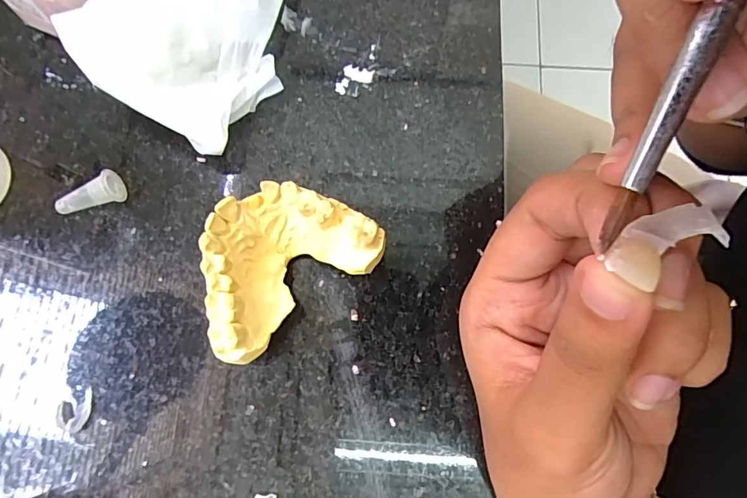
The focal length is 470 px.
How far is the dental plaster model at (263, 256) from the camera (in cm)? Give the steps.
Opposite edges: (215, 356), (383, 228)
Actual span ~ 7.9 cm
Apparent span = sqrt((383 - 215)**2 + (356 - 228)**2) = 211 px
Distance = focal length * actual span / apparent span = 470 * 7.9 / 211 = 17.6 cm
